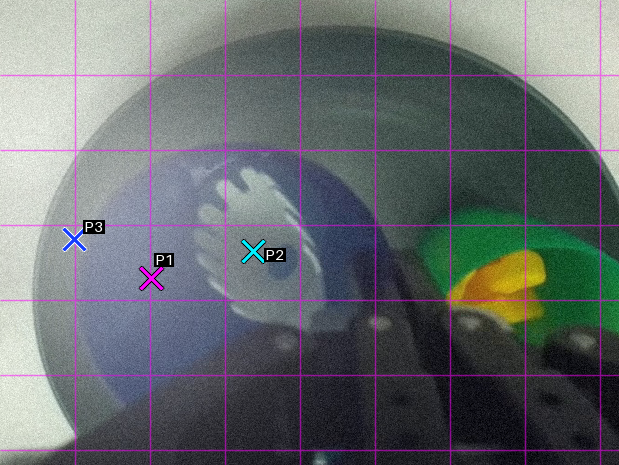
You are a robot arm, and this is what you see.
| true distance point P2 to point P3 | 14 centimetres |
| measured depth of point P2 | 17 centimetres |
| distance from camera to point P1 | 18 centimetres |
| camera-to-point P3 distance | 28 centimetres |
